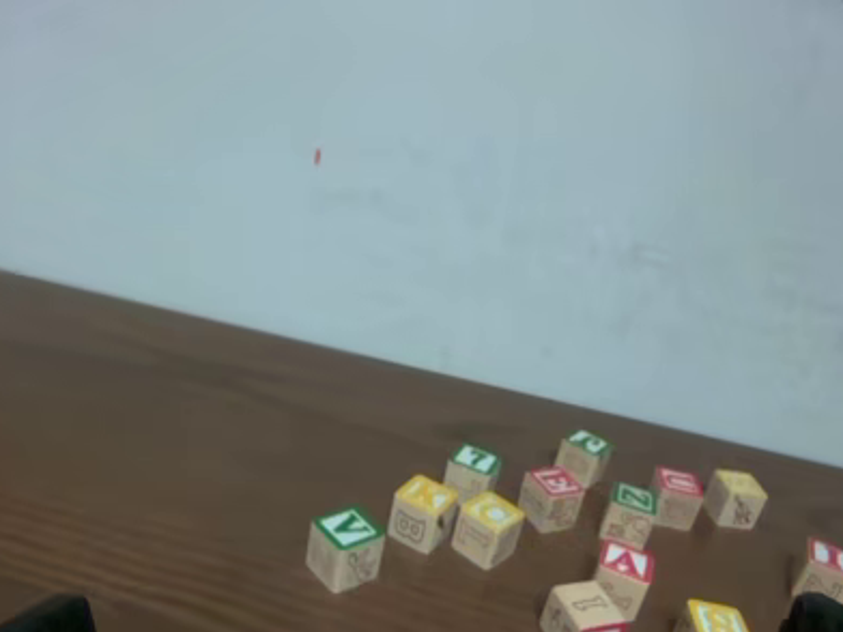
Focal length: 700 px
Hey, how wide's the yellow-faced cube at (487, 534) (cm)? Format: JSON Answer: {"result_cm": 4.0}
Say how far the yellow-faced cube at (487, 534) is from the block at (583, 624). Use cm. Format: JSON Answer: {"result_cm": 8.1}
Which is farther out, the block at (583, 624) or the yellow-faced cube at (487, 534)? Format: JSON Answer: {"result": "yellow-faced cube"}
